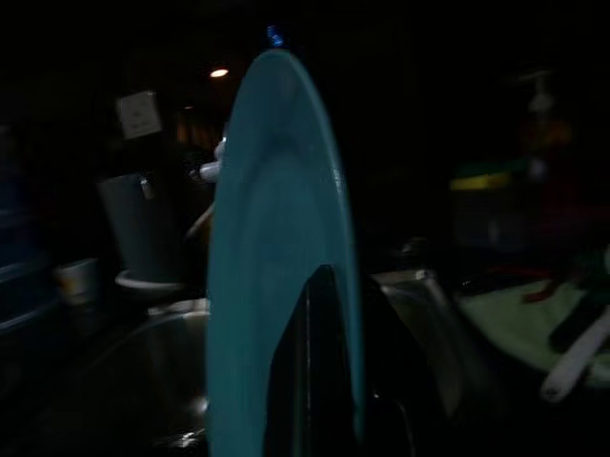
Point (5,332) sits 0.683 metres from the camera.
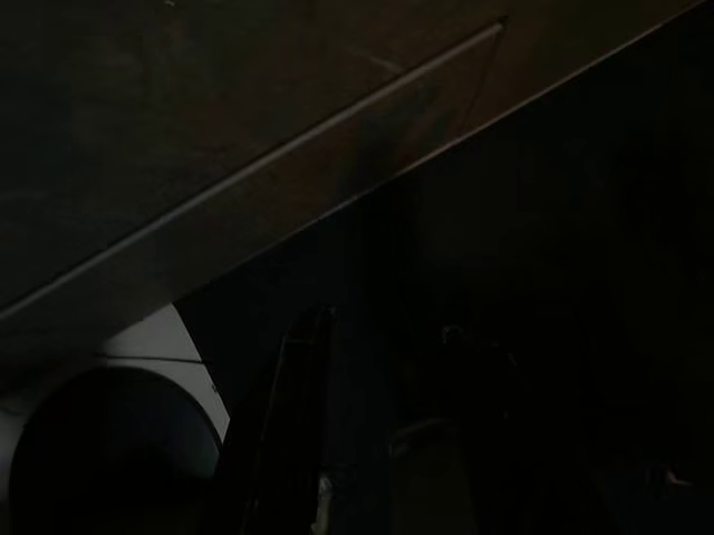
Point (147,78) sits 0.209 metres from the camera.
